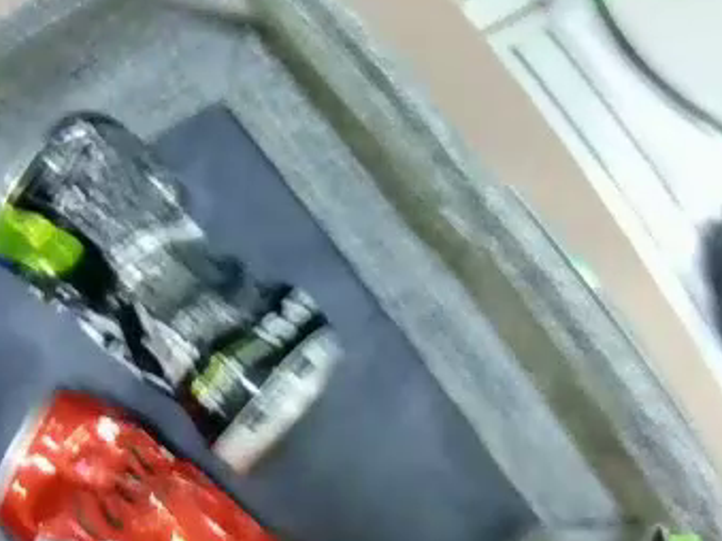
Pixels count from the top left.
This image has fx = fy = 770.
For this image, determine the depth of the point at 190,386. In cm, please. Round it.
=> 23 cm
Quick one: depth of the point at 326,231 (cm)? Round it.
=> 29 cm
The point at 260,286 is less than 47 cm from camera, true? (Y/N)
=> Y
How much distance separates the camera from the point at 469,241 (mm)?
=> 248 mm
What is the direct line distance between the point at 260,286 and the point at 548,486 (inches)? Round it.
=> 5 in
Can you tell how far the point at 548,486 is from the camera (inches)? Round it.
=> 11 in
